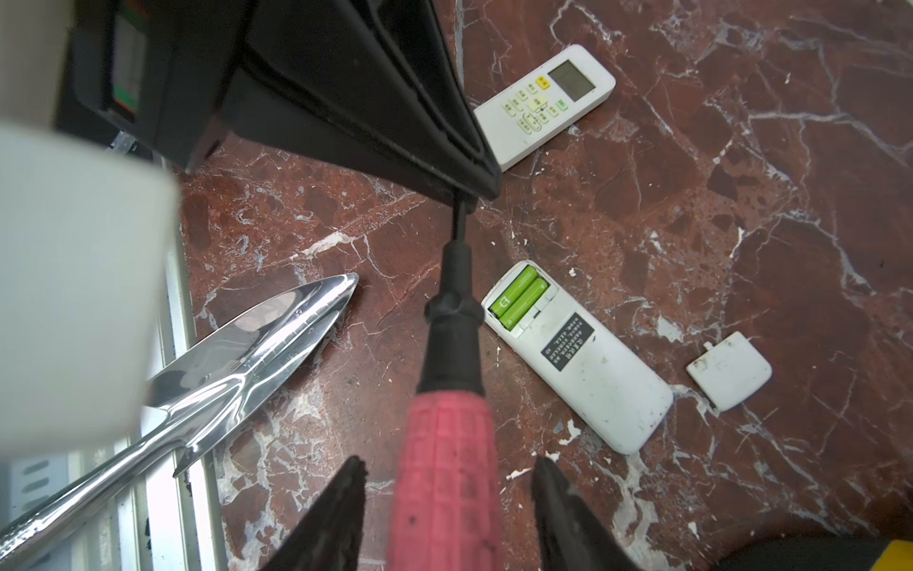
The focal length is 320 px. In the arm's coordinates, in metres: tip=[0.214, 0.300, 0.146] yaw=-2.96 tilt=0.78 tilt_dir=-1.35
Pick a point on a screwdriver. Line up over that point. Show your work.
Screwdriver: pixel (445, 518)
Spot straight below the gripper: (440, 472)
Error right in the picture ~ 0.002 m
Error up in the picture ~ 0.001 m
Picture right, in the arm's axes = (cos(yaw), sin(yaw)) = (cos(-2.96), sin(-2.96)) = (-0.984, -0.181)
Picture up, in the arm's axes = (-sin(yaw), cos(yaw)) = (0.181, -0.984)
Move = error right * picture right + error up * picture up = 0.002 * (-0.984, -0.181) + 0.001 * (0.181, -0.984) = (-0.002, -0.001) m
Target = tip + move = (0.214, 0.300) + (-0.002, -0.001) = (0.212, 0.299) m
Distance to move = sqrt((-0.002)**2 + (-0.001)**2) = 0.002 m
Lined up before moving (within 0.02 m)? 0.002 < 0.02, so yes
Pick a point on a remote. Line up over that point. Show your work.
Remote: pixel (559, 92)
Spot straight below the gripper: (440, 472)
Error right in the picture ~ 0.097 m
Error up in the picture ~ 0.251 m
Picture right, in the arm's axes = (cos(yaw), sin(yaw)) = (cos(-2.96), sin(-2.96)) = (-0.984, -0.181)
Picture up, in the arm's axes = (-sin(yaw), cos(yaw)) = (0.181, -0.984)
Move = error right * picture right + error up * picture up = 0.097 * (-0.984, -0.181) + 0.251 * (0.181, -0.984) = (-0.050, -0.265) m
Target = tip + move = (0.214, 0.300) + (-0.050, -0.265) = (0.164, 0.035) m
Distance to move = sqrt((-0.050)**2 + (-0.265)**2) = 0.270 m
Lined up before moving (within 0.02 m)? 0.270 >= 0.02, so no
